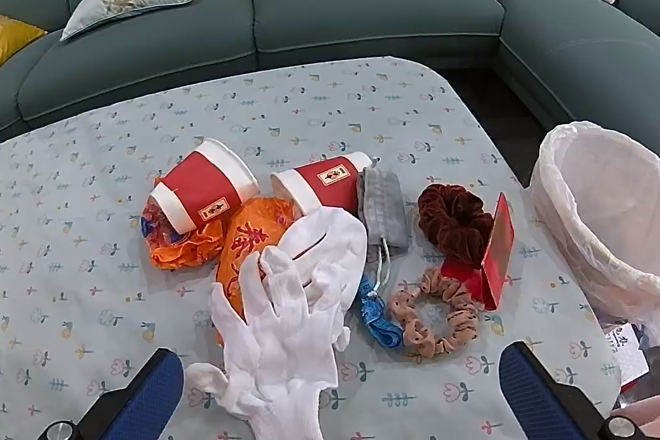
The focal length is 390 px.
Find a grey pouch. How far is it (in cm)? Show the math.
Pixel: (380, 201)
Endpoints: (372, 166), (389, 251)
Span in pixels = √((389 − 372)² + (251 − 166)²) = 87 px
Physical span ≈ 7.7 cm
Depth = focal length × physical span / span in pixels = 390 × 7.7 / 87 = 34.5 cm
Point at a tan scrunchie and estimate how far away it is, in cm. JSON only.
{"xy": [461, 318], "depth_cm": 28.8}
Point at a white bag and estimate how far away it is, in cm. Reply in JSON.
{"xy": [623, 224], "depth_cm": 47.1}
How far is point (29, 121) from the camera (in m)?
0.794
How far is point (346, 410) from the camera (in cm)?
26.2
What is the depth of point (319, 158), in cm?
42.3
